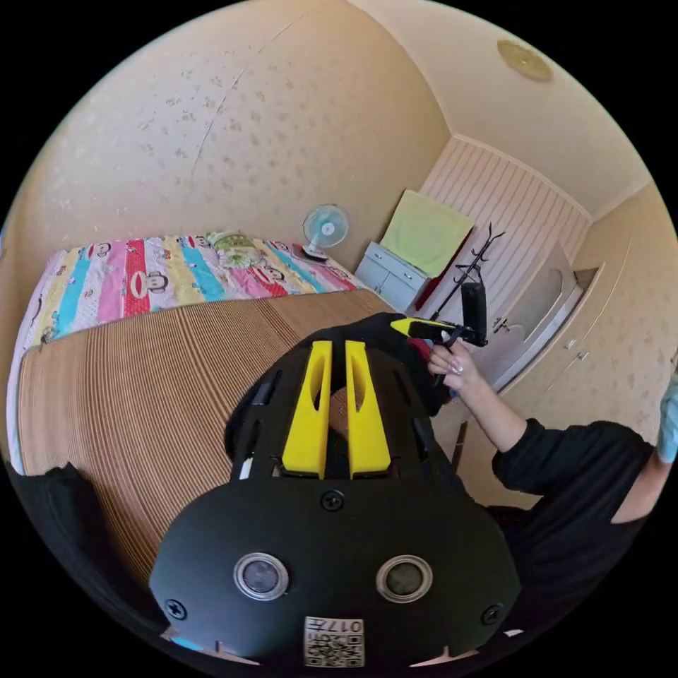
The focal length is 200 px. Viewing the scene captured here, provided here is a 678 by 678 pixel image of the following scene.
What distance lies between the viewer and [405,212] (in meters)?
1.95

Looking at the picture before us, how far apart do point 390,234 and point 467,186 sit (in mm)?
1198

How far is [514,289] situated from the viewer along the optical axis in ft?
5.98

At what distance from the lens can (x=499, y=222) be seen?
5.337 ft

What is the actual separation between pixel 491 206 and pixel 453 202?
1.556ft

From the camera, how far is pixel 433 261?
206.6 centimetres

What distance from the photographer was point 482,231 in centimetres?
177.6

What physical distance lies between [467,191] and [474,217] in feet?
1.12

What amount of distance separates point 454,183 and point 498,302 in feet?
5.17

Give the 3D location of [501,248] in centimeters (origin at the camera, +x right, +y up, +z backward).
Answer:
(190.5, 117.1, -174.0)

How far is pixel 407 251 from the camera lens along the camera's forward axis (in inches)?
85.30

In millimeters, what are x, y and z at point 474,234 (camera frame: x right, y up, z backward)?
(1578, 1326, -1831)

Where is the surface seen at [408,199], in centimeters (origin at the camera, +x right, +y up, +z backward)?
(76.0, 168.9, -184.4)

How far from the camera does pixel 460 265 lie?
79.79 inches

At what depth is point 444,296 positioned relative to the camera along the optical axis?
2.26 metres

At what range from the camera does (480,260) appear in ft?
6.29
